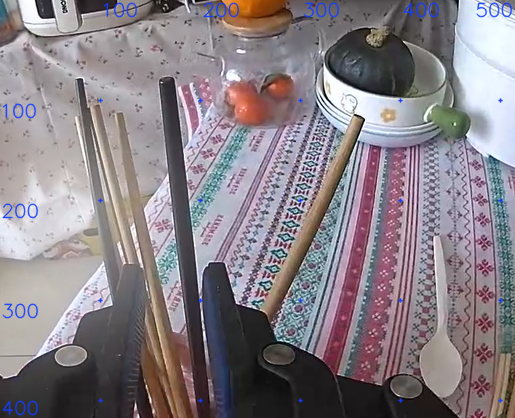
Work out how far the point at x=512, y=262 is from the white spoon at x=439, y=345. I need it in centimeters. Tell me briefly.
Close to 12.6 cm.

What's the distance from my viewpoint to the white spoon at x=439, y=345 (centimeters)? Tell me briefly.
About 28.6 cm from the camera.

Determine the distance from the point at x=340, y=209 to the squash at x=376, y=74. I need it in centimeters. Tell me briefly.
Estimated: 14.7 cm.

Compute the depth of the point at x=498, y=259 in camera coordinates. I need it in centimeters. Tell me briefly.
Depth: 34.3 cm.

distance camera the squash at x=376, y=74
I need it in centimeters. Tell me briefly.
41.3 cm from the camera.

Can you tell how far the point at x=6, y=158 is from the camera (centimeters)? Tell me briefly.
Depth: 60.5 cm.

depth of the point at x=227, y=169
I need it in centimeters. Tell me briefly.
The point at x=227, y=169 sits about 44.6 cm away.

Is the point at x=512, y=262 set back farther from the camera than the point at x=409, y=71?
No.

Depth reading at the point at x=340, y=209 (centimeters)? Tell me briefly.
It's roughly 40.1 cm from the lens.

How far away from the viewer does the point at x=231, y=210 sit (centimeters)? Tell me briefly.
Depth: 40.5 cm.

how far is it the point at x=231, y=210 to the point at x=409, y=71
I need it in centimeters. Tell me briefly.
I get 24.8 cm.

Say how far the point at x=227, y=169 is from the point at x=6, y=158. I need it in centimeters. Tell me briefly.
The distance is about 42.0 cm.

